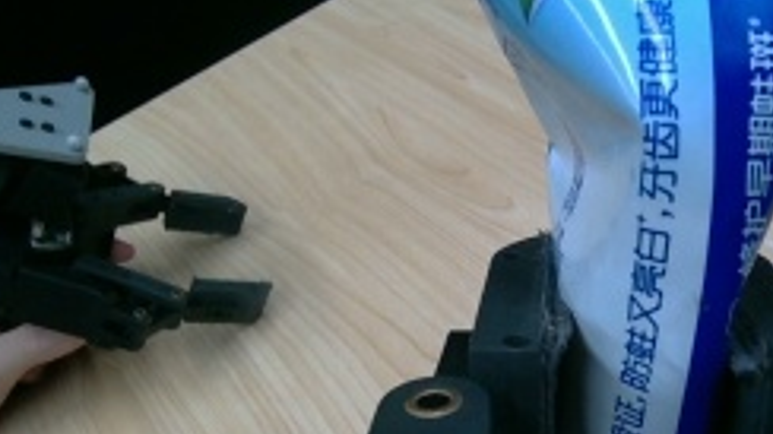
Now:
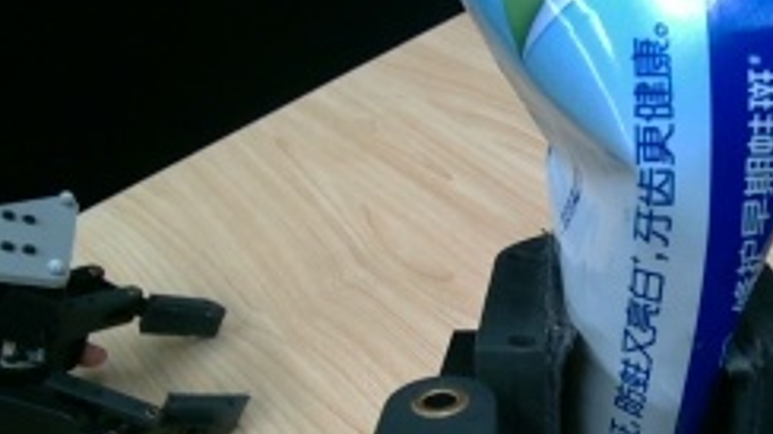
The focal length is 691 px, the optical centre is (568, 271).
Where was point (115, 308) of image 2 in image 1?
[139, 203]
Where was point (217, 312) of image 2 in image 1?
[238, 208]
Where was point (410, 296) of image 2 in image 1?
[426, 190]
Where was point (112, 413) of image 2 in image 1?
[140, 293]
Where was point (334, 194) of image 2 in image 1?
[349, 99]
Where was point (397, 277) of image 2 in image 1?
[413, 173]
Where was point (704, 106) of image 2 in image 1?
moved
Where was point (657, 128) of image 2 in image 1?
moved
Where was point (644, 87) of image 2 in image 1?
moved
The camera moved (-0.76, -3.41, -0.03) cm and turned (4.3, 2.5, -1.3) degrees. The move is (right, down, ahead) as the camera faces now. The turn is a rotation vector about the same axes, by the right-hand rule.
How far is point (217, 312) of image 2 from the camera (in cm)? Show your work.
Same point in image 1: (238, 208)
Lens distortion: small
Corrected for the turn = (238, 208) rotated by (-4.3, -2.5, 1.3) degrees = (203, 251)
Shift in y = 251 - 312 = -61 px
Pixels from centre = 251 - 271 = -20 px
Depth = (focal length * move down - pixels from centre * move ahead) / shift = (691 * (-3.41) - (-20) * (-0.03)) / (-61) = (-2356.31 - 0.6) / (-61) = -2356.91 / (-61) = 38.6 cm
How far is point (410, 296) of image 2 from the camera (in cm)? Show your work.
Same point in image 1: (426, 190)
Lens distortion: small
Corrected for the turn = (426, 190) rotated by (-4.3, -2.5, 1.3) degrees = (397, 238)
Shift in y = 238 - 296 = -58 px
Pixels from centre = 238 - 271 = -33 px
Depth = (focal length * move down - pixels from centre * move ahead) / shift = (691 * (-3.41) - (-33) * (-0.03)) / (-58) = (-2356.31 - 0.99) / (-58) = -2357.3 / (-58) = 40.6 cm
